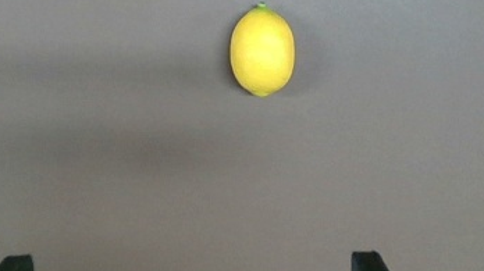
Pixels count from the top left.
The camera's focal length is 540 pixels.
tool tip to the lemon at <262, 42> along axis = 35.2 centimetres
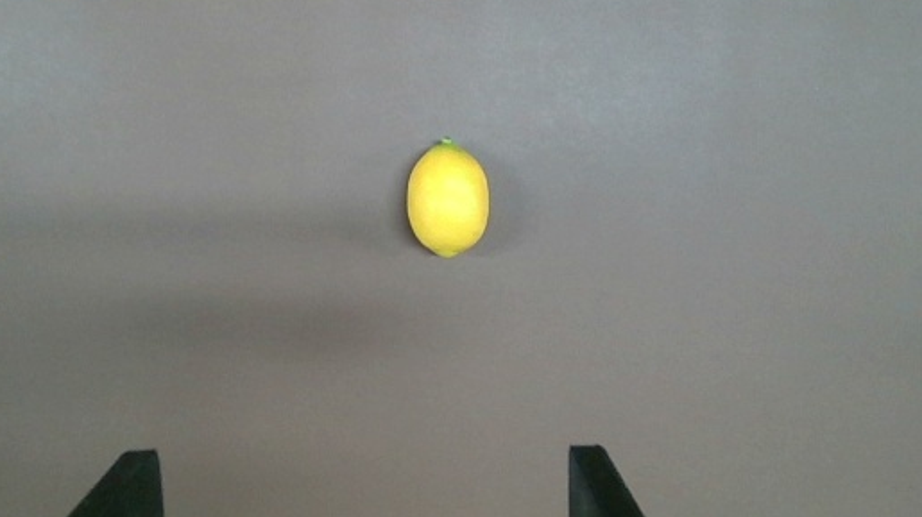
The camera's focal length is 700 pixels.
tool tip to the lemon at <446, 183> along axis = 35.9 centimetres
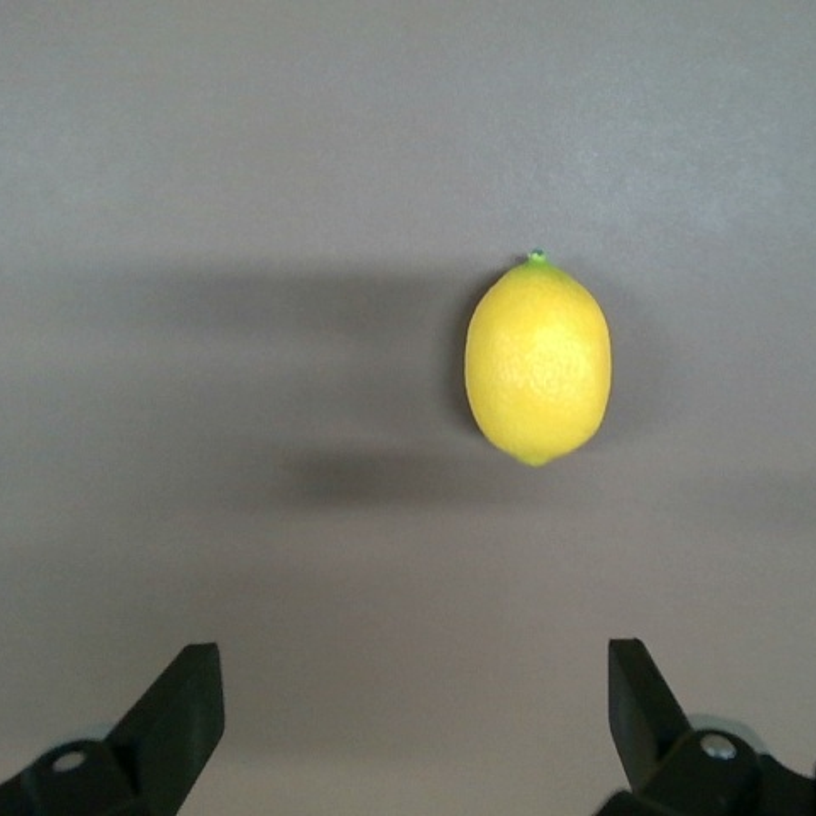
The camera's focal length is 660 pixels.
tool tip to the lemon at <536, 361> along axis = 10.5 centimetres
